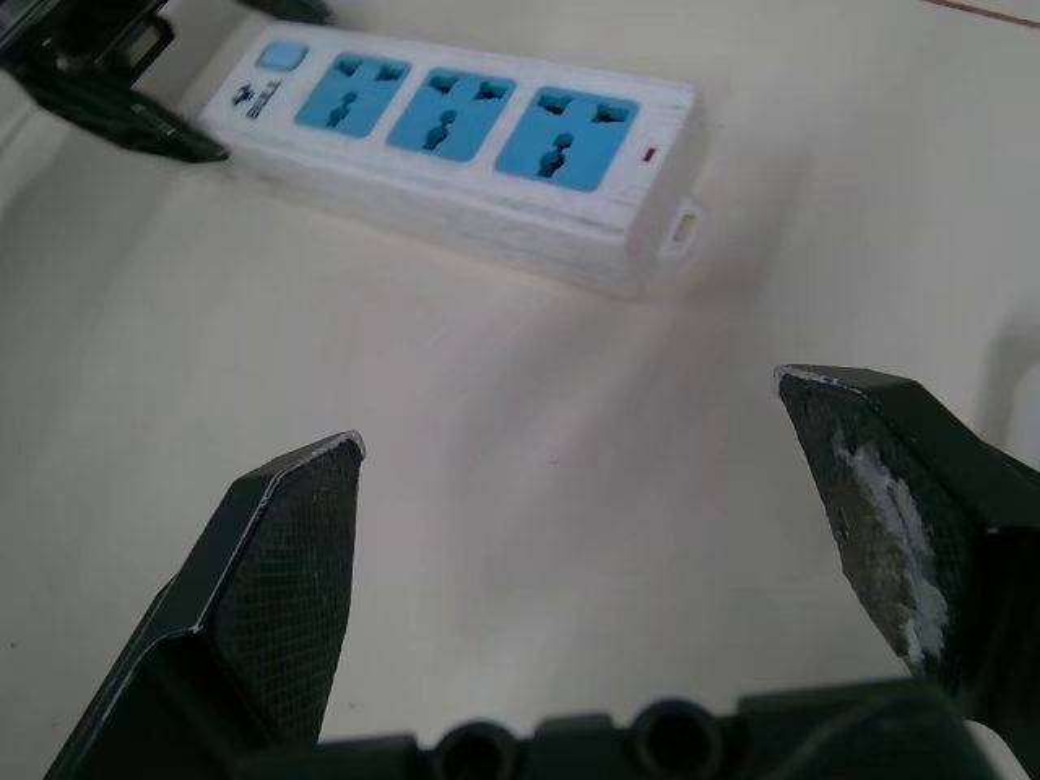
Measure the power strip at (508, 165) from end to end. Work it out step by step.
Physical size ≈ 17.3 cm
Edges: (201, 116), (688, 195)
Apparent size = √((688 - 201)² + (195 - 116)²) = 493 px
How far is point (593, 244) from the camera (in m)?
0.179
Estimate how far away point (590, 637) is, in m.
0.159
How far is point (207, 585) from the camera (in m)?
0.063
